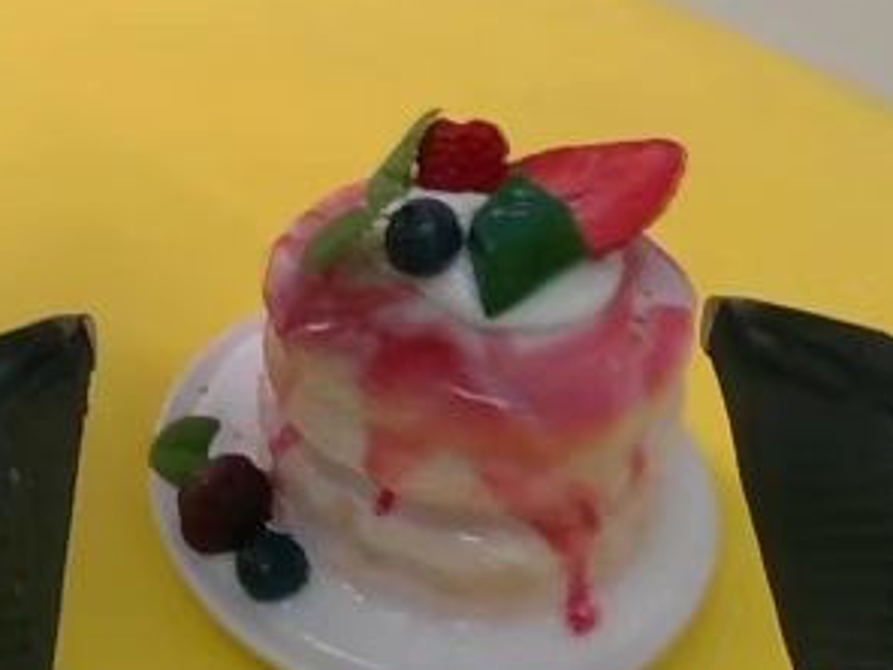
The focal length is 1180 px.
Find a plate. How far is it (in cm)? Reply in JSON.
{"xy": [375, 650], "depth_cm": 22.1}
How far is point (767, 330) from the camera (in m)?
0.093
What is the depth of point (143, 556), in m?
0.248
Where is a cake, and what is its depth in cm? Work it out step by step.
Pixel: (475, 309)
Endpoints: (446, 612), (496, 129)
Span in the image = √((496 − 446)² + (612 − 129)²) = 486 px
True span ≈ 9.2 cm
Depth = focal length × true span ÷ span in the image = 1180 × 9.2 ÷ 486 = 22.3 cm
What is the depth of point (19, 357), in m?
0.085
